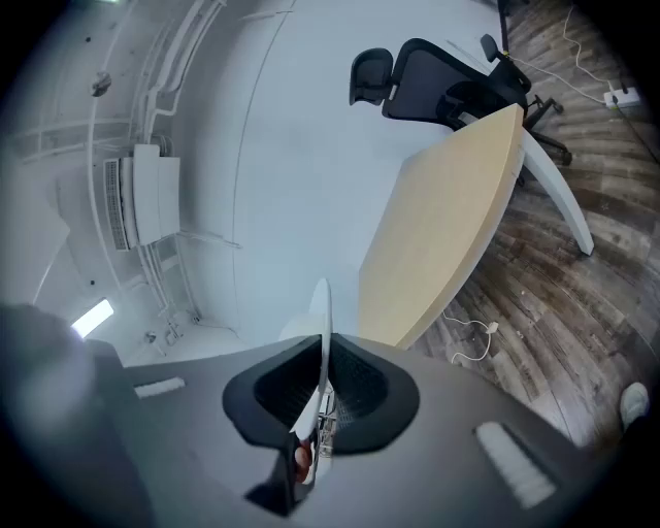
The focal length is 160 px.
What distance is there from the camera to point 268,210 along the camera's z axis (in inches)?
52.73

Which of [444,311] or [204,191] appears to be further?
[204,191]

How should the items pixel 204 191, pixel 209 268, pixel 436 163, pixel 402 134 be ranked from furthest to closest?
pixel 209 268 > pixel 204 191 > pixel 402 134 > pixel 436 163

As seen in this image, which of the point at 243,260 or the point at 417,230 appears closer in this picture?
the point at 417,230

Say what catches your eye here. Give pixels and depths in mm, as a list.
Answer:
- table [444,236]: 367 mm

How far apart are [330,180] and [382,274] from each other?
0.82 meters

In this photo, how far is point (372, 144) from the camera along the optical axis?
96.5cm

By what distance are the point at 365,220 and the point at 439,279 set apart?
95.4 cm

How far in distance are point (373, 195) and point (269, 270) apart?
127.2 centimetres

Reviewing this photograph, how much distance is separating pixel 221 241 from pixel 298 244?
0.98 m

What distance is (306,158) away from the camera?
1.09 meters

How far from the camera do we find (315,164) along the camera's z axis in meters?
1.10

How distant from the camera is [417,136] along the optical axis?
0.87 meters

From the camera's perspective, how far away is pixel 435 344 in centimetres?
103.7

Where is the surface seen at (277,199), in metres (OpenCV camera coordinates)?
(-0.450, -0.536, 1.278)

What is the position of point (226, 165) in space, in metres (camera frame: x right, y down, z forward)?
(-0.989, -0.917, 1.204)

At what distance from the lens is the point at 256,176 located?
121.8cm

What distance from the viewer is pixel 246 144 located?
43.21 inches
